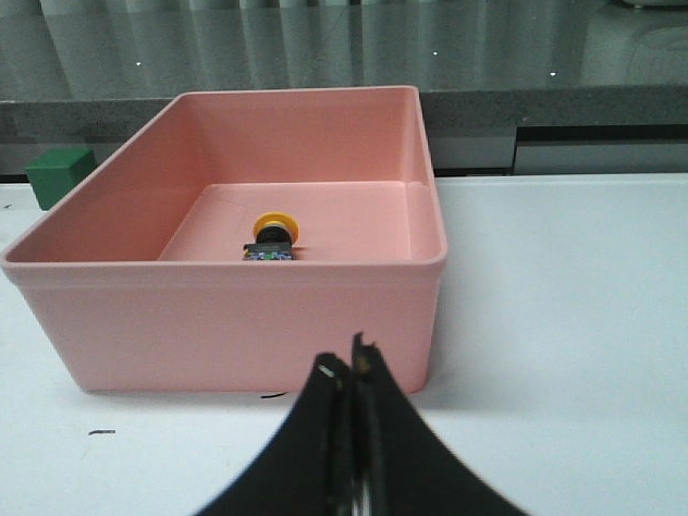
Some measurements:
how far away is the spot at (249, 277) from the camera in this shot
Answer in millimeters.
about 277 millimeters
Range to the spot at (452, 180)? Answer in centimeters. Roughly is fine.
about 58 centimeters
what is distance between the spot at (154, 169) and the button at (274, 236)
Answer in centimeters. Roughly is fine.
about 13 centimeters
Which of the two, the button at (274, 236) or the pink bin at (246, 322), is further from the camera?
the button
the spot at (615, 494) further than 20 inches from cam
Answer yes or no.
no
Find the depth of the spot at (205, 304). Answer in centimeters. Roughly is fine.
about 29 centimeters
